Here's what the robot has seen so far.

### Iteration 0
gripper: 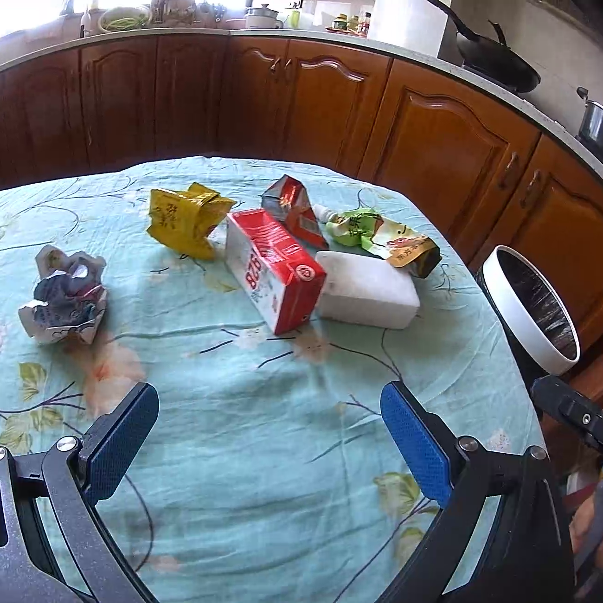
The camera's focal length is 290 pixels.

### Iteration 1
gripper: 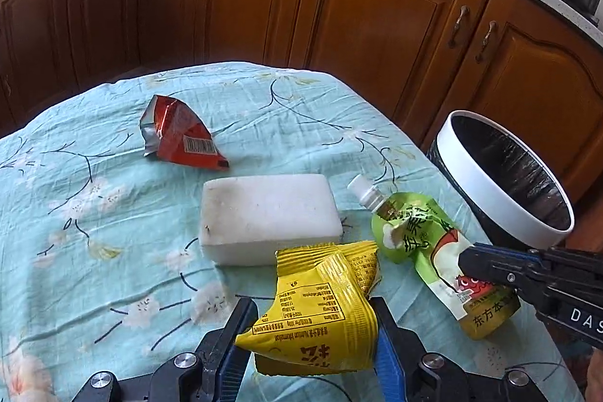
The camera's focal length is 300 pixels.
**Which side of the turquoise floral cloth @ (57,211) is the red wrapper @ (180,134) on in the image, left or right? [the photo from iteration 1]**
Right

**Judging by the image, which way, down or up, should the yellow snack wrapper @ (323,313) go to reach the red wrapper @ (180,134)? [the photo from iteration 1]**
Up

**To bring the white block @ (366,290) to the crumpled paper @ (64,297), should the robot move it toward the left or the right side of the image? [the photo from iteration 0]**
Left

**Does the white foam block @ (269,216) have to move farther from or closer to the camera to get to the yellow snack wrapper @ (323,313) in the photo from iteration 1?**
Closer

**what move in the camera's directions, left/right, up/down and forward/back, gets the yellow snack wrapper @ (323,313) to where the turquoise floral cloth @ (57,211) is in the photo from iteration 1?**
19.7 cm to the left, 4.3 cm up and 6.9 cm forward

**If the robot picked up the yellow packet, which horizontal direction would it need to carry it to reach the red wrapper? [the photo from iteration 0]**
Right

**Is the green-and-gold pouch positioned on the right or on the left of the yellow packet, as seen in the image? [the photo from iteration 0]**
Right

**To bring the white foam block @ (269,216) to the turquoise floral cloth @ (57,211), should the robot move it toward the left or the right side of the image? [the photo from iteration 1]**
Left

